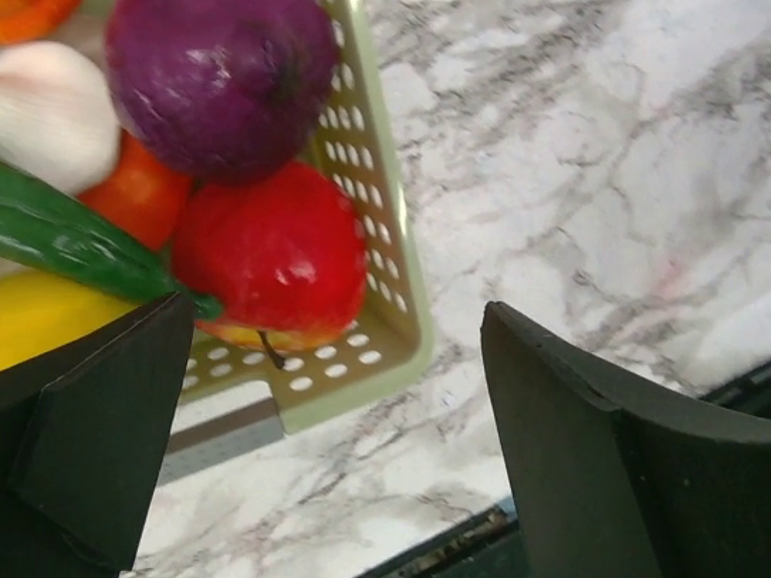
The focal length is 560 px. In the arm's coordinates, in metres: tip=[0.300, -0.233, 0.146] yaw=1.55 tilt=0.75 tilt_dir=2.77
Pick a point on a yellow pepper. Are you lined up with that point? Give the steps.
Yellow pepper: at (29, 313)
Spot straight below the gripper: (296, 275)
Error right in the image ≈ -0.080 m
Error up in the image ≈ -0.003 m
Image right, in the arm's axes = (cos(yaw), sin(yaw)) = (cos(1.55), sin(1.55)) = (0.021, 1.000)
Image up, in the arm's axes = (-sin(yaw), cos(yaw)) = (-1.000, 0.021)
Move = error right × image right + error up × image up = -0.080 × (0.021, 1.000) + (-0.003) × (-1.000, 0.021) = (0.001, -0.080) m
New position = tip + move = (0.300, -0.233) + (0.001, -0.080) = (0.301, -0.313) m
Distance to move = √(0.001² + (-0.080)²) = 0.080 m
Lined up (within 0.02 m)? 0.080 ≥ 0.02, so no
